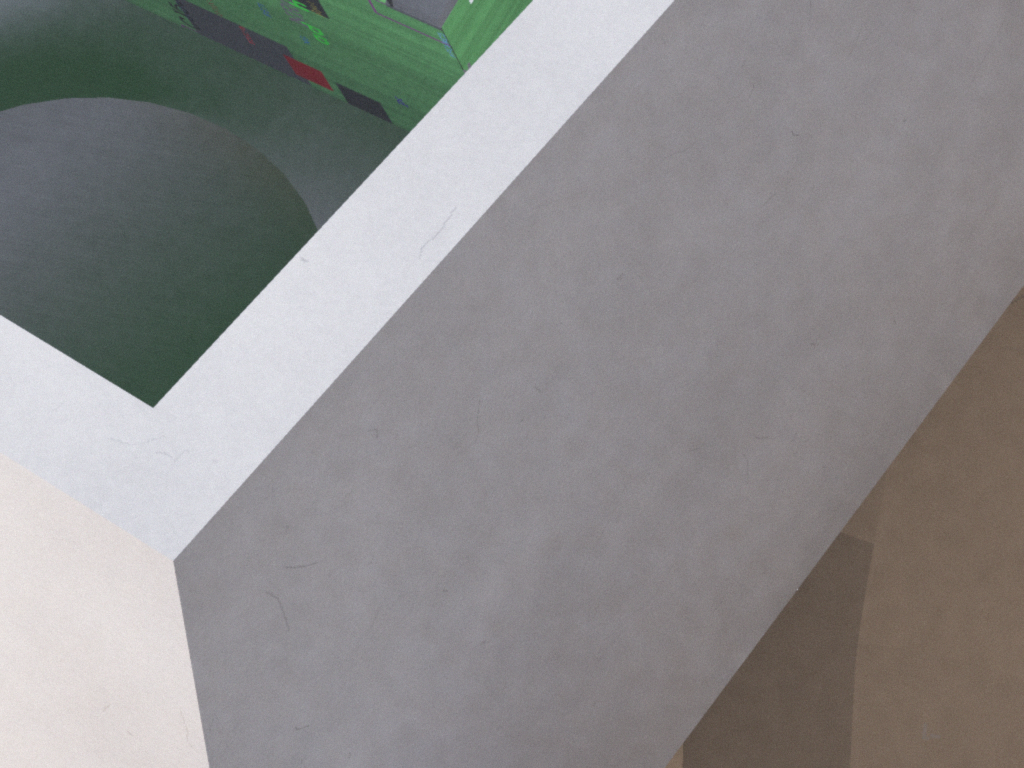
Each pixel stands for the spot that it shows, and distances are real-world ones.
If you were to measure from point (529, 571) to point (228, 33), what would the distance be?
0.124 metres

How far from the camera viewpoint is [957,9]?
0.438 metres

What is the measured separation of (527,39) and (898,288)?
0.179m

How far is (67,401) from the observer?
0.300m

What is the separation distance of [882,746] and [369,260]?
9.53 inches

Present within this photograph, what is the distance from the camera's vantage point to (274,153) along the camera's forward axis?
0.592 metres

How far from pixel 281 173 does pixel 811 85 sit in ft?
0.706

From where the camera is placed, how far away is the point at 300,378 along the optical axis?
30.2 centimetres

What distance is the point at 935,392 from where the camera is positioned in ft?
1.843

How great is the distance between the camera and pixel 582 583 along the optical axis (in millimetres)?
418

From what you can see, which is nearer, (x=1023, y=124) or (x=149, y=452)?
(x=149, y=452)

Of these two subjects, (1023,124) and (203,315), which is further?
(203,315)

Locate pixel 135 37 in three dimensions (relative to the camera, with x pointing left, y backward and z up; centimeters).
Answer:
(7.9, -60.4, 7.2)

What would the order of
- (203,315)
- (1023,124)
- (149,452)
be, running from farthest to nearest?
(203,315) → (1023,124) → (149,452)

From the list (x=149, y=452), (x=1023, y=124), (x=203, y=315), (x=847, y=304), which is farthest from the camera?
(x=203, y=315)

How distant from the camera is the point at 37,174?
59.0cm

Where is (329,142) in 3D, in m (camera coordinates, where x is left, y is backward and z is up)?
(0.037, -0.589, 0.049)

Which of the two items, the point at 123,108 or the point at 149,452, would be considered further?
the point at 123,108

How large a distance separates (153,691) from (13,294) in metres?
0.265

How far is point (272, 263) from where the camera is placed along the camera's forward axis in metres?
0.577

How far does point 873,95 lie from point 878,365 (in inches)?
3.79

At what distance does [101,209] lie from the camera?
1.918 feet

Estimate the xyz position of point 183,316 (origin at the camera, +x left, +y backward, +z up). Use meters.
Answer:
(0.065, -0.570, 0.013)
